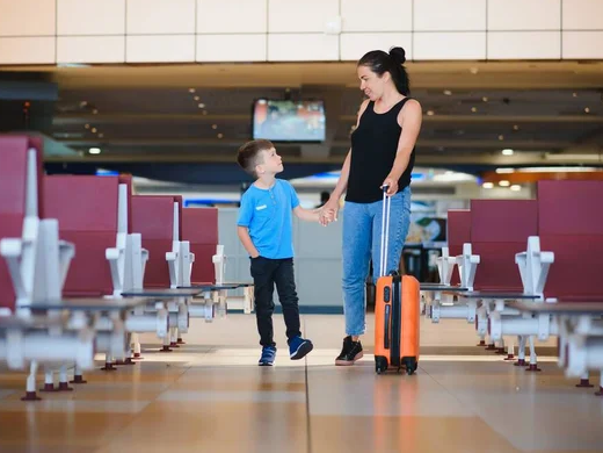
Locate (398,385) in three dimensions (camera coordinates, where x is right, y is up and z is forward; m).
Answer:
(0.49, -0.80, 5.59)

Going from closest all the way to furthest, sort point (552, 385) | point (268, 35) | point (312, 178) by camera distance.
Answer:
point (552, 385) < point (268, 35) < point (312, 178)

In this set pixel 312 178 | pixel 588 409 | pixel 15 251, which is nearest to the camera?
pixel 15 251

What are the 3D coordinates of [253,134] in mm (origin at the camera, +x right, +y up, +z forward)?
(-700, 1341, 16105)

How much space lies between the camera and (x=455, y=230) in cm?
1051

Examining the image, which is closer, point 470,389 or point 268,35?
point 470,389

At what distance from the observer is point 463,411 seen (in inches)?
181

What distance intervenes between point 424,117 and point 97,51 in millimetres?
8644

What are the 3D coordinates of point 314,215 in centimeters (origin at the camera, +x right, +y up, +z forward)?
(8, 6, 649)

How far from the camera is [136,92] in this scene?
17624mm

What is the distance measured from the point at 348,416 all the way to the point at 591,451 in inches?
43.5

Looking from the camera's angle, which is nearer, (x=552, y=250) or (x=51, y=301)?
(x=51, y=301)

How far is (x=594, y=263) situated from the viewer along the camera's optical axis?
5967 mm

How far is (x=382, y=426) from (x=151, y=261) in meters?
4.28

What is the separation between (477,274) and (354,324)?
2.33m

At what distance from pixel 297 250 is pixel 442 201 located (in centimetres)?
1508

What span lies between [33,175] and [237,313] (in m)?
11.6

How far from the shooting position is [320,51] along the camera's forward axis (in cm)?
1345

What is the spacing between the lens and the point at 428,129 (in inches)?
889

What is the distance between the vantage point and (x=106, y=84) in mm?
16654

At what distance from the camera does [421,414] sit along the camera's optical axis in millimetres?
4488

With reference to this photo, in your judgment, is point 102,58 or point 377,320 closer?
point 377,320

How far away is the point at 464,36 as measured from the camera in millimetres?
13372
